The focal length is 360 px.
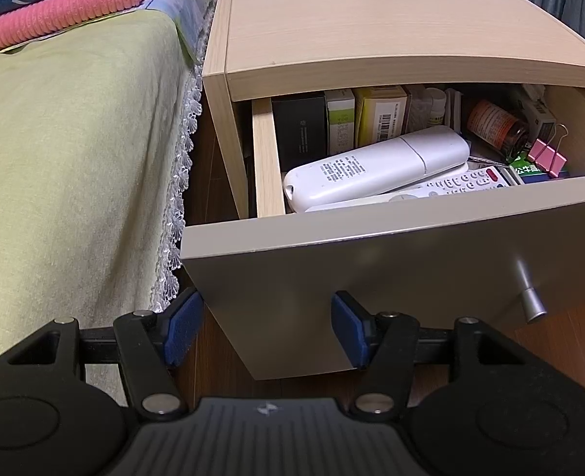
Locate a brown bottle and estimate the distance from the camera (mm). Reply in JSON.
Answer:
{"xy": [497, 129], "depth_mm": 301}

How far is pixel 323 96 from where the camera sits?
0.269 metres

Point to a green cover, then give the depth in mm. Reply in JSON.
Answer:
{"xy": [26, 163], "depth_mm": 297}

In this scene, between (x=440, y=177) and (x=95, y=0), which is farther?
(x=95, y=0)

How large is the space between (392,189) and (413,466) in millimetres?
240

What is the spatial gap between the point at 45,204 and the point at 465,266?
0.333 metres

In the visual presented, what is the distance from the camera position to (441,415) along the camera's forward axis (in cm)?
5.8

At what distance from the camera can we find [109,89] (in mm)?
396

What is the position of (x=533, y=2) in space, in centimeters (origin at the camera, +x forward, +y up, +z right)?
(142.4, 129.9, 141.6)

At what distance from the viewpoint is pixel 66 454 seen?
1.70 inches

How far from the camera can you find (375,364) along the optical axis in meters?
0.078

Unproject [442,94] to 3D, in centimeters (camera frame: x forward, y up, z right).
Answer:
(30.7, 13.3, 14.4)

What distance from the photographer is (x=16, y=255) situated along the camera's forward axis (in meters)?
0.240

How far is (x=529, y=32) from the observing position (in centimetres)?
25.9

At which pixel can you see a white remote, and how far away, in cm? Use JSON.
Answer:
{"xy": [376, 167], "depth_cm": 26.4}

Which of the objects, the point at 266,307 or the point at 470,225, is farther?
the point at 266,307

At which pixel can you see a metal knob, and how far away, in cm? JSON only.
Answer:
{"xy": [528, 291], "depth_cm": 16.3}

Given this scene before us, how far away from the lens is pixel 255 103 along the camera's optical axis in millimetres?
258

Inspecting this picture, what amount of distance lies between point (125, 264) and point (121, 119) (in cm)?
17.8

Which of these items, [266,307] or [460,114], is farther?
[460,114]

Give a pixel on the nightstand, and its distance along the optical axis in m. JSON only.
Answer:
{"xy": [390, 22], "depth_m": 0.262}

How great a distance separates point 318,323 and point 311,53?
0.178 metres
